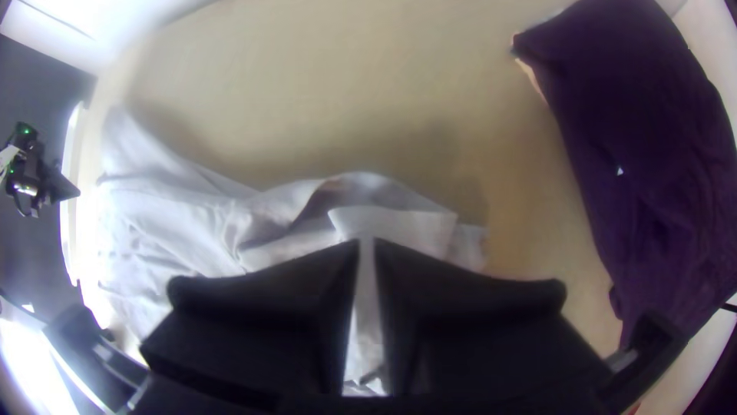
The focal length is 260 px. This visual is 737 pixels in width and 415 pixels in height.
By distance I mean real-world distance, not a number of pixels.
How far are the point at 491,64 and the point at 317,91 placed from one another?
153mm

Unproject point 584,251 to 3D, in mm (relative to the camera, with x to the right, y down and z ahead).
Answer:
(179, 63, 158)

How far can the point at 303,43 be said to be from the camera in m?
0.231

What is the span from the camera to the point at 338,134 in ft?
0.694

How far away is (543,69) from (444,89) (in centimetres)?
8.2

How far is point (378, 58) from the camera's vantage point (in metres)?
0.212

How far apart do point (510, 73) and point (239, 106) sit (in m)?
0.255

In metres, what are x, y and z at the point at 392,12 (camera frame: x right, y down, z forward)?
(0.022, -0.155, 0.216)

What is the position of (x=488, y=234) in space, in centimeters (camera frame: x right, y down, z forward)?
(8.9, 4.4, 17.9)

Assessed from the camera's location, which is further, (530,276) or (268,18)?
(268,18)

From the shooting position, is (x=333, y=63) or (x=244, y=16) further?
(x=244, y=16)

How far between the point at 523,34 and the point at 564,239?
158 mm

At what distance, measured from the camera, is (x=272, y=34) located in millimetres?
241

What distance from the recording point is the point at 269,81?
0.233 m

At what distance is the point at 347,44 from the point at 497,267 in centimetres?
22.7

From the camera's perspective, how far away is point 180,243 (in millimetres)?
191

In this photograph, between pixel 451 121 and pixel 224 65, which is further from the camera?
pixel 224 65

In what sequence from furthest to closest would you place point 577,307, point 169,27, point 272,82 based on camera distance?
point 169,27 → point 272,82 → point 577,307

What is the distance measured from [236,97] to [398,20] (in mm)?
178

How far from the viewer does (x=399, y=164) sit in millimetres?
199

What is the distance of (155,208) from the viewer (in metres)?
0.199

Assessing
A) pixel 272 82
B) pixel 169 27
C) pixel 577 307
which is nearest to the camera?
pixel 577 307

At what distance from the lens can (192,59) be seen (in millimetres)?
269
